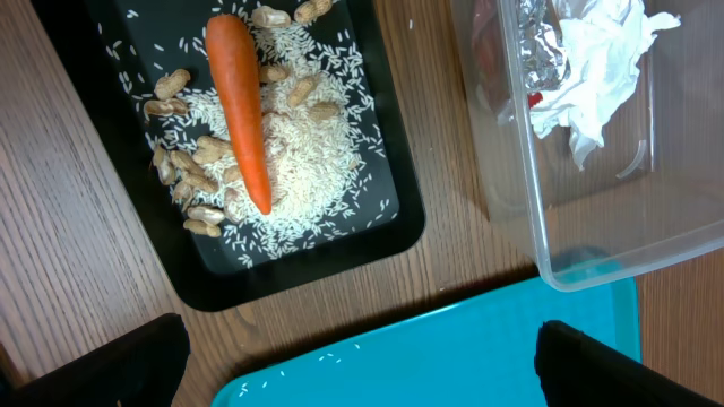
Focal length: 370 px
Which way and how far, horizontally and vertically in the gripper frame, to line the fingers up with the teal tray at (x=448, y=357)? Right 83 millimetres, then down 217 millimetres.
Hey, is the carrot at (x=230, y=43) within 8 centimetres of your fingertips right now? No.
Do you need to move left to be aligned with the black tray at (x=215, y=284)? Yes.
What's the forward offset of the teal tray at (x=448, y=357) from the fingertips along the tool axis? 182 millimetres.
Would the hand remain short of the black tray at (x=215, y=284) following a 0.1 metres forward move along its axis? Yes.
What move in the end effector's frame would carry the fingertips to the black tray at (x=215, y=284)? Left 118 millimetres, then down 114 millimetres, then forward 164 millimetres.
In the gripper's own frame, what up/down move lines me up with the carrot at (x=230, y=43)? Up 62 millimetres.
